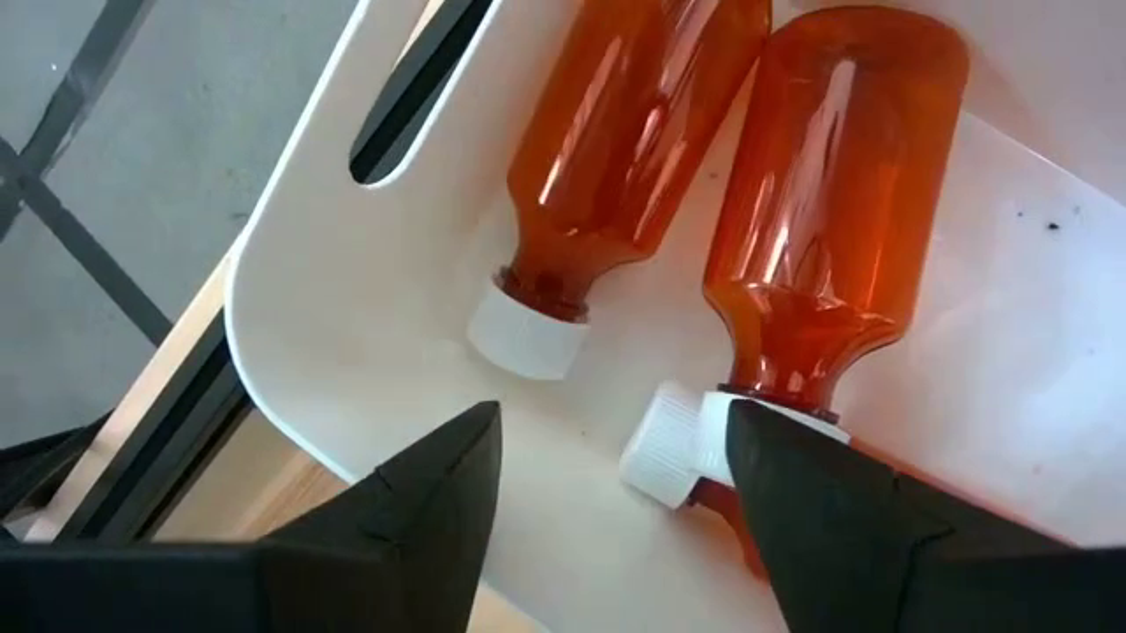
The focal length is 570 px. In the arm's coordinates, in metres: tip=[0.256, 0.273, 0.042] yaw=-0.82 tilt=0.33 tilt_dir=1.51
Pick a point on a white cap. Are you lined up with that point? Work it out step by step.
White cap: pixel (530, 343)
Going straight down, the gripper lands at: (648, 368)
Gap right in the picture ~ -0.024 m
Gap up in the picture ~ 0.010 m
Picture right, in the arm's axes = (cos(yaw), sin(yaw)) = (cos(-0.82), sin(-0.82)) = (0.682, -0.731)
Picture up, in the arm's axes = (-sin(yaw), cos(yaw)) = (0.731, 0.682)
Move = gap right * picture right + gap up * picture up = -0.024 * (0.682, -0.731) + 0.010 * (0.731, 0.682) = (-0.009, 0.024) m
Goal = tip + move = (0.256, 0.273) + (-0.009, 0.024) = (0.247, 0.297) m
Length of the move = sqrt((-0.009)**2 + 0.024**2) = 0.026 m
Lined up (within 0.02 m)? 0.026 >= 0.02, so no
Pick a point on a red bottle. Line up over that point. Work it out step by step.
Red bottle: pixel (822, 231)
Going straight down, the gripper lands at: (648, 368)
Gap right in the picture ~ 0.038 m
Gap up in the picture ~ 0.036 m
Picture right, in the arm's axes = (cos(yaw), sin(yaw)) = (cos(-0.82), sin(-0.82)) = (0.682, -0.731)
Picture up, in the arm's axes = (-sin(yaw), cos(yaw)) = (0.731, 0.682)
Move = gap right * picture right + gap up * picture up = 0.038 * (0.682, -0.731) + 0.036 * (0.731, 0.682) = (0.052, -0.003) m
Goal = tip + move = (0.256, 0.273) + (0.052, -0.003) = (0.308, 0.270) m
Length of the move = sqrt(0.052**2 + (-0.003)**2) = 0.052 m
Already lined up (within 0.02 m)? 0.052 >= 0.02, so no
